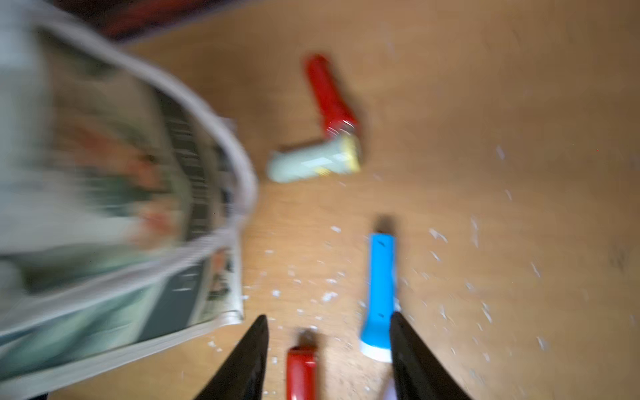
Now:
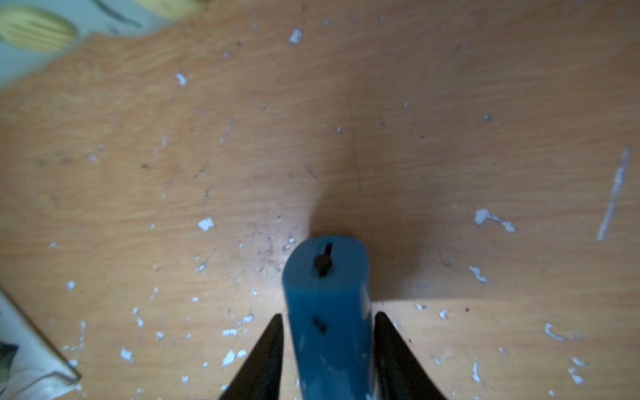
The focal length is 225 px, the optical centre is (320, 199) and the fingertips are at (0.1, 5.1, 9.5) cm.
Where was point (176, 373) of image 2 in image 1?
[296, 306]
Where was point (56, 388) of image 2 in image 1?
[234, 319]
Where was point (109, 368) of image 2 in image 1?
[263, 302]
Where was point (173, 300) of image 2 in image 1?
[310, 261]
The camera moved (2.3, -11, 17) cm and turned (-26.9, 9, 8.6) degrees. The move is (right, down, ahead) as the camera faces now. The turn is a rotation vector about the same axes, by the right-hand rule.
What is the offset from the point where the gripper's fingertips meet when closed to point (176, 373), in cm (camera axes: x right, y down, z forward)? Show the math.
Same point in image 1: (296, 306)
Lens distortion: small
Without the rotation = (296, 306) rotated by (26.9, -9, -8.6) degrees = (271, 199)
Disparity in y = 199 - 373 = -174 px
Pixels from centre = 199 - 199 = 0 px
Depth = (focal length * move down - pixels from centre * move ahead) / disparity = (225 * (-11) - 0 * 17) / (-174) = (-2475 - 0) / (-174) = -2475 / (-174) = 14.2 cm
Right of the camera ≈ -9.1 cm
Down from the camera ≈ 10.3 cm
Offset = (right, down, depth) - fingertips = (-9.1, 10.3, 14.2) - (0.1, 5.1, 9.5) = (-9.2, 5.2, 4.7) cm
Between the fingers? no
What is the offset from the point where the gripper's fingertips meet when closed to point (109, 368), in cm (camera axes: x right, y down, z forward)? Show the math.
Same point in image 1: (263, 302)
Lens distortion: small
Without the rotation = (263, 302) rotated by (26.9, -9, -8.6) degrees = (239, 201)
Disparity in y = 201 - 368 = -167 px
Pixels from centre = 201 - 199 = 2 px
Depth = (focal length * move down - pixels from centre * move ahead) / disparity = (225 * (-11) - 2 * 17) / (-167) = (-2475 - 34) / (-167) = -2509 / (-167) = 15.0 cm
Right of the camera ≈ -14.1 cm
Down from the camera ≈ 10.6 cm
Offset = (right, down, depth) - fingertips = (-14.1, 10.6, 15.0) - (0.1, 5.1, 9.5) = (-14.2, 5.5, 5.5) cm
Between the fingers? no
